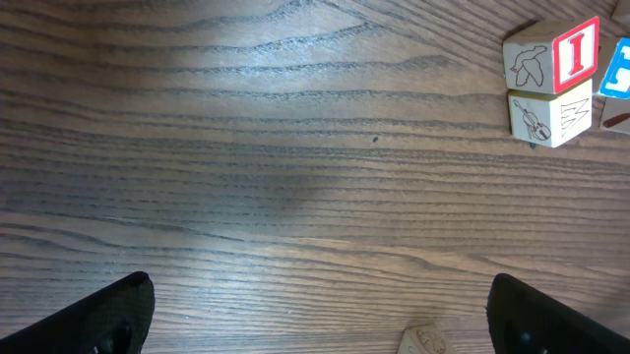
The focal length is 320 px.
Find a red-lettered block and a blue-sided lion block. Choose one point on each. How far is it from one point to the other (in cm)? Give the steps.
Red-lettered block: at (549, 52), depth ~ 15.9 cm
Blue-sided lion block: at (611, 78), depth ~ 17.8 cm
Gap in the image plane ~ 4.9 cm
Depth gap = 17.8 - 15.9 = 1.9 cm
Straight-line distance = sqrt(gap in the image plane**2 + depth gap**2) = sqrt(4.9**2 + 1.9**2) = 5.3 cm
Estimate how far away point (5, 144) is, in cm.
12.7
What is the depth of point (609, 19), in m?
0.203
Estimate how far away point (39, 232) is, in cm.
14.2
